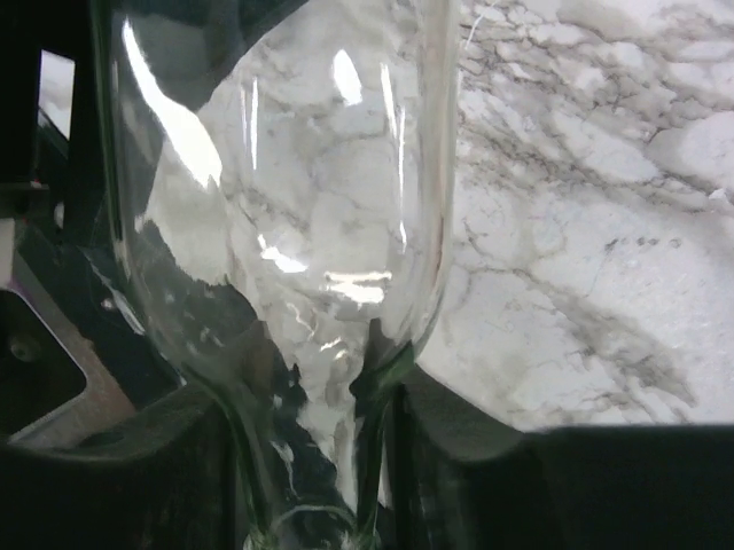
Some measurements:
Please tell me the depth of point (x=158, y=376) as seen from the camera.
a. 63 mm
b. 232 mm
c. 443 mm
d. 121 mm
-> c.
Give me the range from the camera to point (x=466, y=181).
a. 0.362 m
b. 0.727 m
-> a.
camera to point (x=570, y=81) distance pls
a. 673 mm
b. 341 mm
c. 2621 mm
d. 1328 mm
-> b.
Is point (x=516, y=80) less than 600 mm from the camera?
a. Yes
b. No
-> a.
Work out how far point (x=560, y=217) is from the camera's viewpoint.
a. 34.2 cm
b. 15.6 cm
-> a.
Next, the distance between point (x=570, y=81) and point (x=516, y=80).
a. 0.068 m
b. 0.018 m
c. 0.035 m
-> c.
